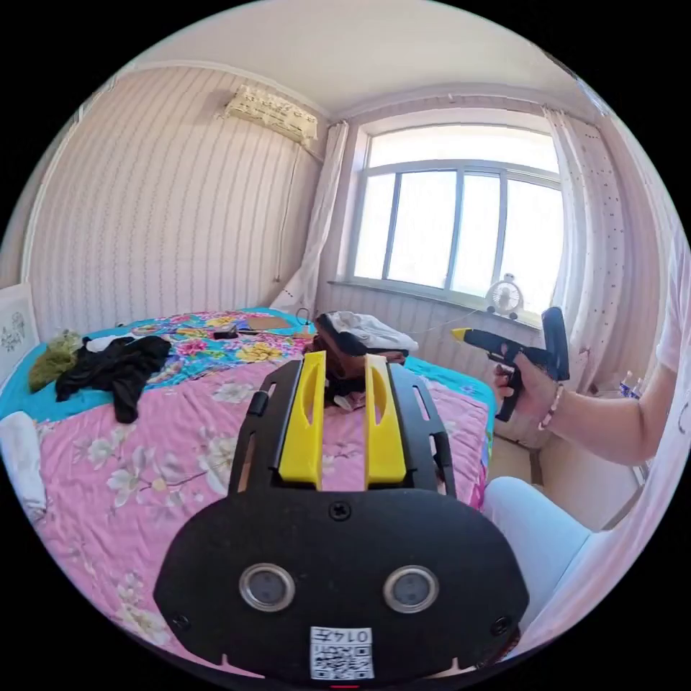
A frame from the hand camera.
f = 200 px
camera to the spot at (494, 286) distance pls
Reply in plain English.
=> Looking through the camera, the spot at (494, 286) is about 120.7 cm away.
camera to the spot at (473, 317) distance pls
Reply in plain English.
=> Looking through the camera, the spot at (473, 317) is about 130.8 cm away.
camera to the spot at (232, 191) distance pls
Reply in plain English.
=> Looking through the camera, the spot at (232, 191) is about 121.1 cm away.
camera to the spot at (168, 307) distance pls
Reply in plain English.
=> Looking through the camera, the spot at (168, 307) is about 118.5 cm away.
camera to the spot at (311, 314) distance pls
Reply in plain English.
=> Looking through the camera, the spot at (311, 314) is about 210.4 cm away.
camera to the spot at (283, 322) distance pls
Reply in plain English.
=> Looking through the camera, the spot at (283, 322) is about 142.5 cm away.
